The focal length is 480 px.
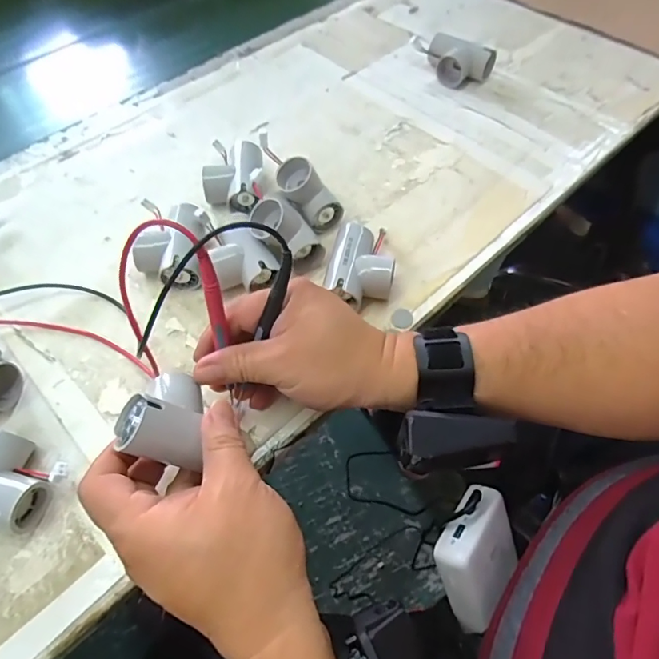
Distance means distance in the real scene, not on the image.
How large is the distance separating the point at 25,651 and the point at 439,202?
1.521 ft

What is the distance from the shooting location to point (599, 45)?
1.983 ft

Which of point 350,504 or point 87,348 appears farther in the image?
point 350,504

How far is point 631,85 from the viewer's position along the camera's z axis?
56.7 centimetres

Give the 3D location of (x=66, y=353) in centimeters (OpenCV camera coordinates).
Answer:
(-21.0, 1.9, 38.7)

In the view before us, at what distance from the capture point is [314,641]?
0.231 m

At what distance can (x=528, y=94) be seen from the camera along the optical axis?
1.833 feet

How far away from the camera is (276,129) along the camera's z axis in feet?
1.764

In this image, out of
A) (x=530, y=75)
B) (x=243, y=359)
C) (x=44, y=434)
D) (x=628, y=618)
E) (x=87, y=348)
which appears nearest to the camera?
(x=628, y=618)

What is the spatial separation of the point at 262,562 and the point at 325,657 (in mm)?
54

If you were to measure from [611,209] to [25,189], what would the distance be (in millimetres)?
829

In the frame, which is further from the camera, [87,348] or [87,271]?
[87,271]

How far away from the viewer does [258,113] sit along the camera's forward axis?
1.797 feet

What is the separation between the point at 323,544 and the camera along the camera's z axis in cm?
100.4

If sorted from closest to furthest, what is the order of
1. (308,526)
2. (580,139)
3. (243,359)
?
1. (243,359)
2. (580,139)
3. (308,526)

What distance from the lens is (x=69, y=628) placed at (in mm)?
291

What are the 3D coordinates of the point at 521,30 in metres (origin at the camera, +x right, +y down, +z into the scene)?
(0.254, -0.394, 0.638)

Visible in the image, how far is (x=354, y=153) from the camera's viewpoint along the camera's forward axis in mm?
518

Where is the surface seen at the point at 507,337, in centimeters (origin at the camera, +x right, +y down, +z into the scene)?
(11.1, 0.5, 30.1)

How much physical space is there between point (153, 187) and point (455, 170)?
30.7 cm

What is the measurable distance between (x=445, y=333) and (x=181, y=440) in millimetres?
177

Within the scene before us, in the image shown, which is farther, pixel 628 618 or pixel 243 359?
pixel 243 359

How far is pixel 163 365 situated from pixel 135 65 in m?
0.802
